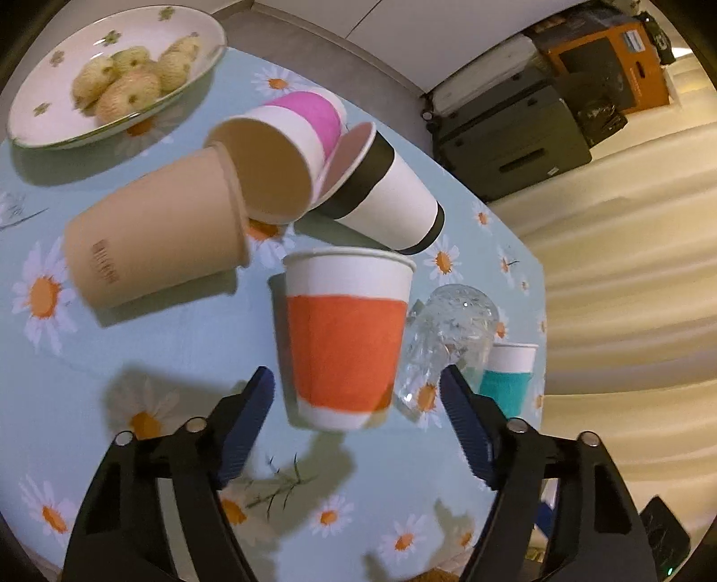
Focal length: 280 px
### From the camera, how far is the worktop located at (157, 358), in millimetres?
124 millimetres

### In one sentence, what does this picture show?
A gripper's view of a table with a daisy-patterned blue cloth, holding an assortment of cups and a bowl of pale, roundish items.

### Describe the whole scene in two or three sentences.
Several cups, most of them paper-like and decorated with bands of color, sit or lie on a light blue tablecloth printed with daisies, along with a clear cup and a bowl holding some pale, roundish items. Two dark gripper fingers reach in from the bottom of the view. Cream-colored draped fabric and some dark and orange cases or boxes can be seen beyond the table.

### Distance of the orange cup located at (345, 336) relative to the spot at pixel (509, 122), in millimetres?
1033 millimetres

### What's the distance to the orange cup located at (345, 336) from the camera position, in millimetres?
133 millimetres

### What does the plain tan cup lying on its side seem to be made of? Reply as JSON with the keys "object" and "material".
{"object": "tan cup", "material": "paper"}

